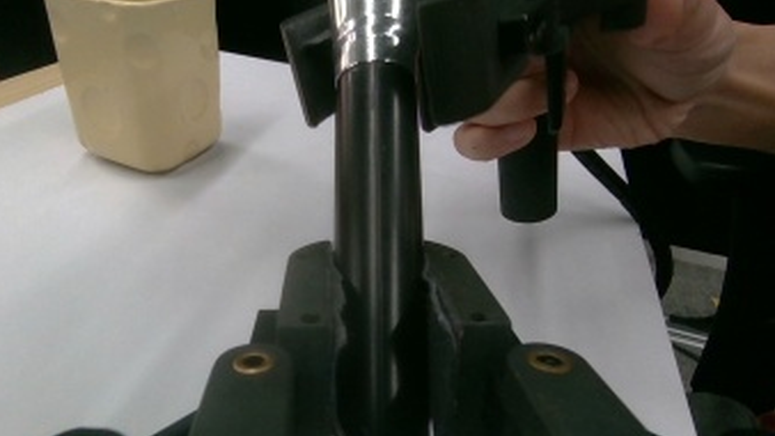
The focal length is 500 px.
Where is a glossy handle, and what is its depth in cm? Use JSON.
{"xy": [379, 322], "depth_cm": 8.2}
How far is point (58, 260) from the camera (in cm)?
26.0
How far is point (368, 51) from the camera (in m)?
0.097
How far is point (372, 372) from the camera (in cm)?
8.2
